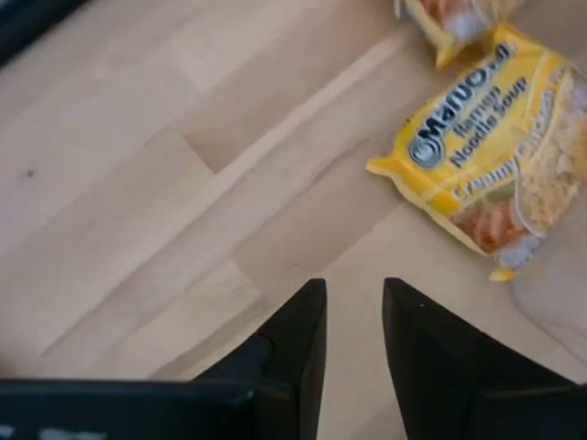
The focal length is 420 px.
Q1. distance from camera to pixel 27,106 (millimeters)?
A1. 286 millimeters.

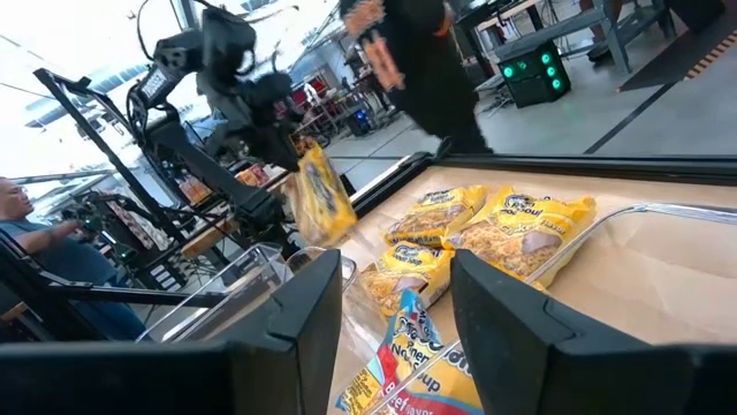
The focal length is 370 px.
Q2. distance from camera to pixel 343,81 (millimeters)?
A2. 5116 millimeters.

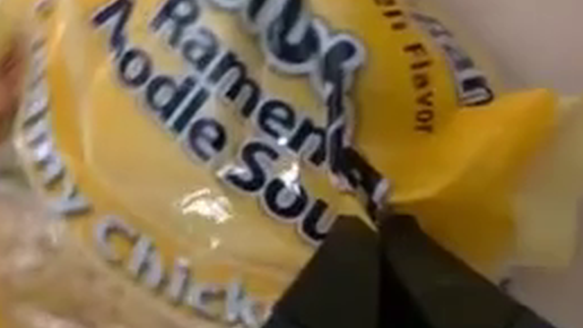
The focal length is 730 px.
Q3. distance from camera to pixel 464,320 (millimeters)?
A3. 74 millimeters.

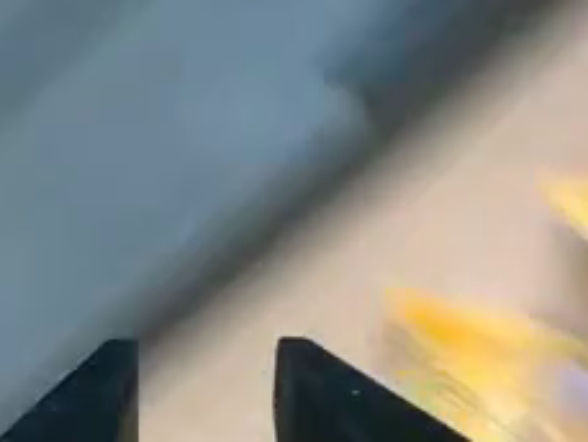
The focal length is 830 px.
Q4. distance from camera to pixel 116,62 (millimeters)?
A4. 1626 millimeters.

